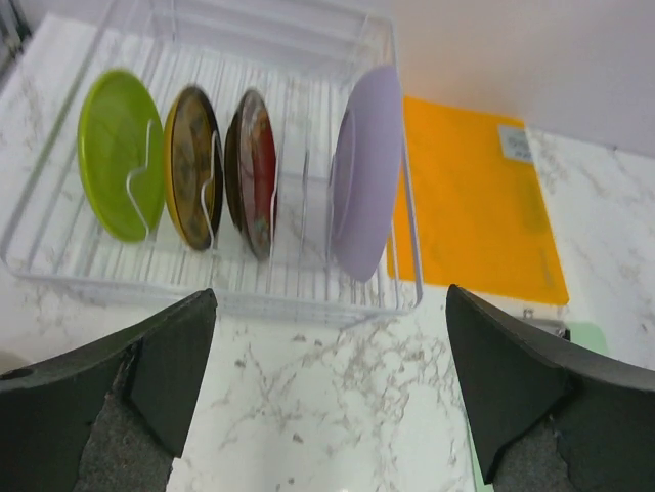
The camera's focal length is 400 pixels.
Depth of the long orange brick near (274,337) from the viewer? Not in the image
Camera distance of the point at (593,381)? Around 6.3 centimetres
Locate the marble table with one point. (307,410)
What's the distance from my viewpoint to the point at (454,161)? Around 57.8 centimetres
